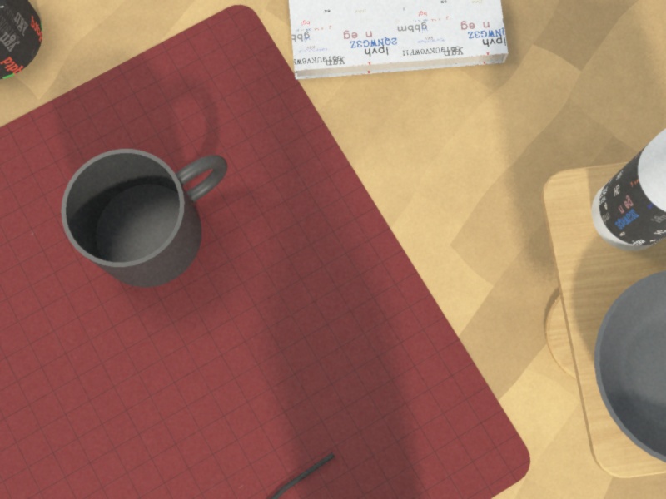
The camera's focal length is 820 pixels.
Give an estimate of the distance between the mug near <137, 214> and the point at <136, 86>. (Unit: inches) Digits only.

4.2

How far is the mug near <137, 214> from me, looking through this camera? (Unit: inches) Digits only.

24.9

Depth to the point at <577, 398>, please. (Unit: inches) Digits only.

23.8

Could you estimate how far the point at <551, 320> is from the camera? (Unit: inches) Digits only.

24.0

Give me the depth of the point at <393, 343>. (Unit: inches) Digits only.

24.1

